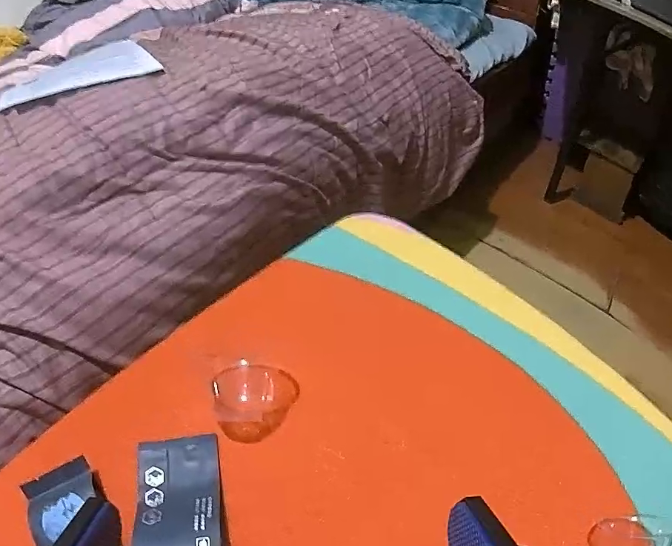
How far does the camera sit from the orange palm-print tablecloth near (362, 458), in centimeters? Estimated at 25.2 centimetres.
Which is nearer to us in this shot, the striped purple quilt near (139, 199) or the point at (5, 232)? The point at (5, 232), by the look of it.
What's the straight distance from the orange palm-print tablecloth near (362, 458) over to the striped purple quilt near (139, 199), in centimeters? Around 39.2 centimetres, point to point.
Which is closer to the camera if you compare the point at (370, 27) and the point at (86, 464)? The point at (86, 464) is nearer the lens.
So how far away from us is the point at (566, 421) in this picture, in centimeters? Its depth is about 27.3 centimetres.
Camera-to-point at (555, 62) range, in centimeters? 148.5 centimetres from the camera.
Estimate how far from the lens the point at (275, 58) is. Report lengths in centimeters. 64.7 centimetres, roughly.
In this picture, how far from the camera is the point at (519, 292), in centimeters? 109.8 centimetres or so.
